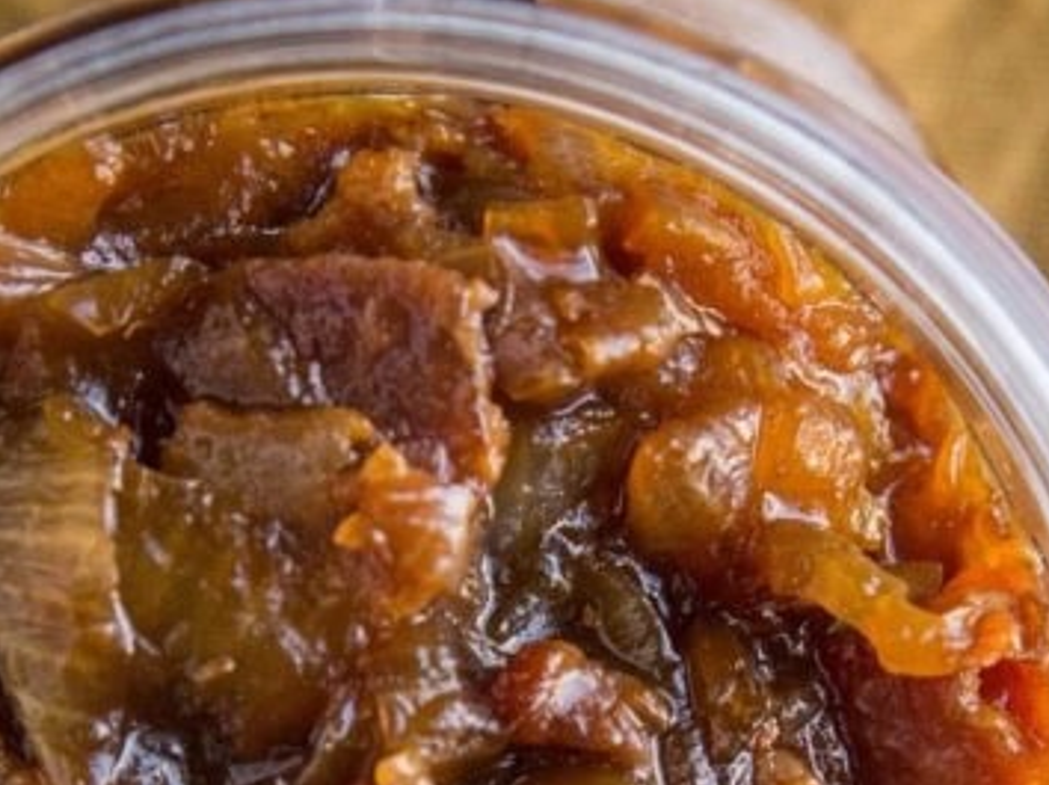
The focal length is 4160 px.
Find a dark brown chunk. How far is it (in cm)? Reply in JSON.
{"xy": [351, 351], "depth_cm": 24.4}
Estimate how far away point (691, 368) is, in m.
0.251
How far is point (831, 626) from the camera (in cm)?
25.4
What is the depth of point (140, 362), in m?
0.250
